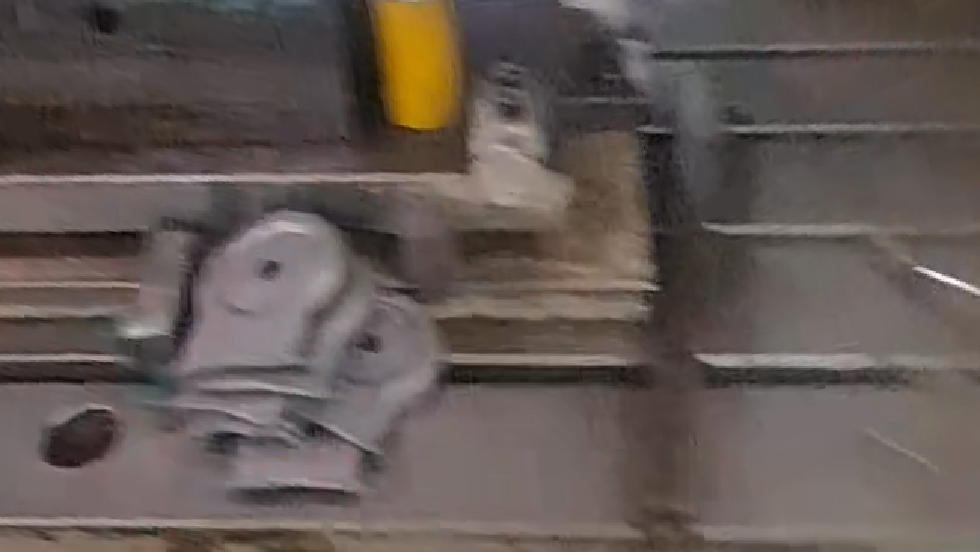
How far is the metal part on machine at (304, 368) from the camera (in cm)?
64.5
